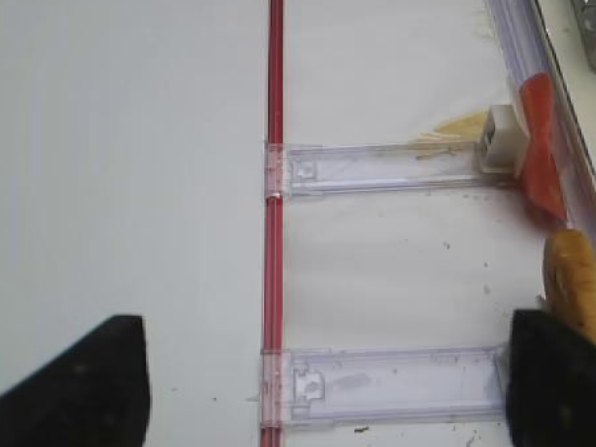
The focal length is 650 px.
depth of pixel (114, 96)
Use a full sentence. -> From the lens, pixel (114, 96) is about 453 mm away.
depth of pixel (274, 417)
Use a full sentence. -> From the lens, pixel (274, 417) is about 327 mm away.
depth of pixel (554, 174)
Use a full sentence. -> From the lens, pixel (554, 174) is about 357 mm away.
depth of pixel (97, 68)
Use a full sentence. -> From the lens, pixel (97, 68) is about 468 mm away.
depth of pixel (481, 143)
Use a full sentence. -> From the lens, pixel (481, 143) is about 390 mm away.
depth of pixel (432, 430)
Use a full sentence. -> From the lens, pixel (432, 430) is about 319 mm away.
